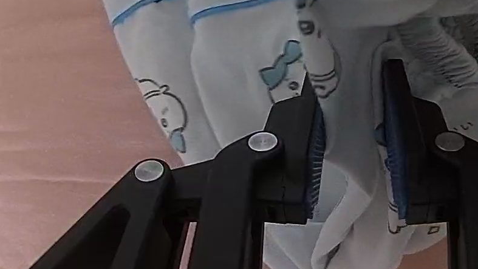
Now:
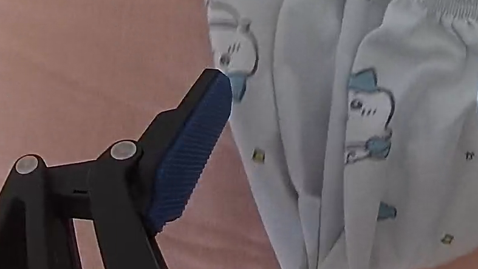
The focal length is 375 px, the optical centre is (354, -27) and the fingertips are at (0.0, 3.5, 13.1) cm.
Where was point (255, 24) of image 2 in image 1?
[173, 83]
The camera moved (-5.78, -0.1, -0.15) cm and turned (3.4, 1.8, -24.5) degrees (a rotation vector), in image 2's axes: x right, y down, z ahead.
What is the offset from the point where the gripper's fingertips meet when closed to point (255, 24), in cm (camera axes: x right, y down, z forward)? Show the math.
Match in image 1: (173, 83)
Lens distortion: too large to triangulate
Depth by eye ≈ 13.8 cm
Right of the camera ≈ -3.8 cm
Down from the camera ≈ 1.9 cm
From the fingertips = (right, down, depth) − fingertips = (-3.8, 1.9, 13.8) − (0.0, 3.5, 13.1) = (-3.8, -1.6, 0.7) cm
Between the fingers? maybe
